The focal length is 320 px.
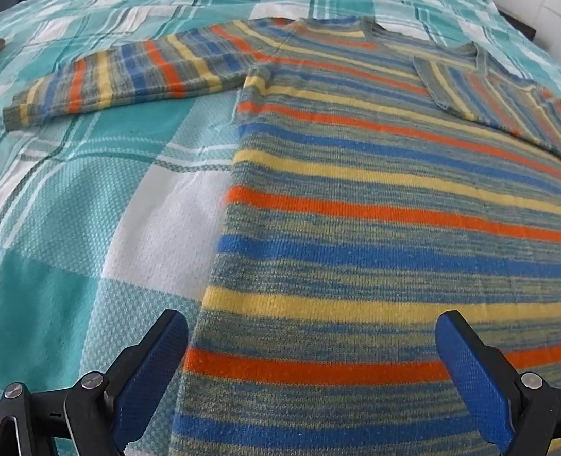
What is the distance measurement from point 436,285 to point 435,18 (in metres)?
0.502

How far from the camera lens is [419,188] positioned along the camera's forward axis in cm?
17.4

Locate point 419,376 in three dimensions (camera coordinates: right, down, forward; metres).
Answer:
(0.057, 0.063, 0.114)

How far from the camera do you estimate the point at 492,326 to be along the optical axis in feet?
0.413

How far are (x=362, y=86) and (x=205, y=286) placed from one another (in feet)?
0.659

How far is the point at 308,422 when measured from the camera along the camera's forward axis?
10.5 centimetres

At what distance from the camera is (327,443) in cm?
10.0

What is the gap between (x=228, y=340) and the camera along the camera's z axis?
0.398 ft

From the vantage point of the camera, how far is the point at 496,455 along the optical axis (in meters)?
0.091

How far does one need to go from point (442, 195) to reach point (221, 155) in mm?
136

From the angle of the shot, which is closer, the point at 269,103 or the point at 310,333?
the point at 310,333

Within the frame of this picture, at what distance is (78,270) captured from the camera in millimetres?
134

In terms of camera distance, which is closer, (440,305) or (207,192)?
(440,305)

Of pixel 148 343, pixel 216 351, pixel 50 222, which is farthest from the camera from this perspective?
pixel 50 222

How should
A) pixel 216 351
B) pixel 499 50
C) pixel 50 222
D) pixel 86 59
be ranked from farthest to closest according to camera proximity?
pixel 499 50 → pixel 86 59 → pixel 50 222 → pixel 216 351

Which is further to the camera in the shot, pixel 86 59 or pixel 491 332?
pixel 86 59

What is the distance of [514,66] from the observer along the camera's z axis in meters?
0.356

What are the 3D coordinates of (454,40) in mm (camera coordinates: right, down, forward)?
(248, -275, 354)

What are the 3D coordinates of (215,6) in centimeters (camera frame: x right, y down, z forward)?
(-9.3, -29.0, 34.0)

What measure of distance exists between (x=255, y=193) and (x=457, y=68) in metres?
0.309

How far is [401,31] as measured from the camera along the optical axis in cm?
34.5

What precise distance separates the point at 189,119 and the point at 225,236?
0.109m

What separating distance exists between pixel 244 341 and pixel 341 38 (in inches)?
12.72
